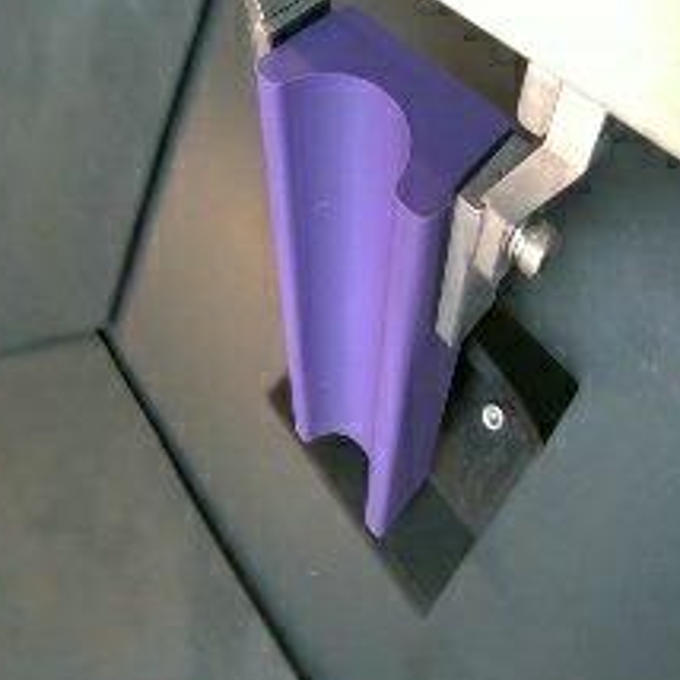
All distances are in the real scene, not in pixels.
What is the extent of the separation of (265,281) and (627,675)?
0.819 feet

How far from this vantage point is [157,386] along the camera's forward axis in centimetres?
39.6

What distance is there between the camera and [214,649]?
0.336m

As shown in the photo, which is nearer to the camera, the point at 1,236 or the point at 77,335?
the point at 1,236

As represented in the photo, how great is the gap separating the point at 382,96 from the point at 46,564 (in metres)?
0.366

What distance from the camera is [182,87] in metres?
0.346

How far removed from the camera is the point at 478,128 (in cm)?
11.7

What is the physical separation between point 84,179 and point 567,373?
1.107 feet

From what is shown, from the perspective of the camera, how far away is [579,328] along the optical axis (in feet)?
0.723

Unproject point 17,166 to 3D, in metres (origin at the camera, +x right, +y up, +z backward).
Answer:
(-0.231, 0.093, -0.356)

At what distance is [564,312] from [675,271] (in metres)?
0.045

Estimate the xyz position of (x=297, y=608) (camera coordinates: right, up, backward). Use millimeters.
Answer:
(-28, -135, -335)

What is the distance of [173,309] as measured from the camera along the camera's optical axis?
376 millimetres

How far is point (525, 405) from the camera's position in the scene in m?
0.174

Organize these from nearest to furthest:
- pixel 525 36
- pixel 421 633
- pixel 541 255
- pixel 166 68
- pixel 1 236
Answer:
pixel 525 36 → pixel 541 255 → pixel 421 633 → pixel 166 68 → pixel 1 236

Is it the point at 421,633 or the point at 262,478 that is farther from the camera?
the point at 262,478

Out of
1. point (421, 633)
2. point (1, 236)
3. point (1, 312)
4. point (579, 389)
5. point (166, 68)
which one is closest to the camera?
point (579, 389)

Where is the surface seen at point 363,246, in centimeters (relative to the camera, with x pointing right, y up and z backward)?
(0.8, 2.3, -16.3)

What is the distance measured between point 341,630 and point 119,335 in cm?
25.4

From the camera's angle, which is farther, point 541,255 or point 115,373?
point 115,373

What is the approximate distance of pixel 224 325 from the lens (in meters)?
0.347

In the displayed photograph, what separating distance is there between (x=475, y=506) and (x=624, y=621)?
2.92 inches

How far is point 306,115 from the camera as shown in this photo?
135mm
